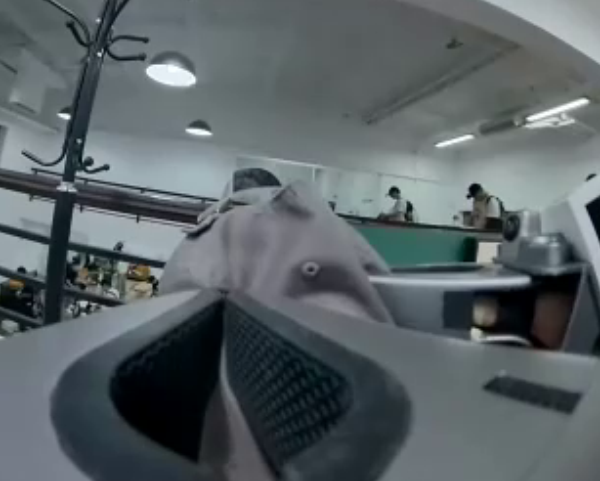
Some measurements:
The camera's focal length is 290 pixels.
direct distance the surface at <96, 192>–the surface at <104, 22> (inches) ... 23.7
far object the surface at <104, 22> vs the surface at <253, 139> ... surface at <253, 139>
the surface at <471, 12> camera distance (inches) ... 50.5
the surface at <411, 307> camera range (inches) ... 6.5
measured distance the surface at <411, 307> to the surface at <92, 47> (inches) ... 33.1
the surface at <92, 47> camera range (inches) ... 20.1
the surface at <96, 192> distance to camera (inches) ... 34.6
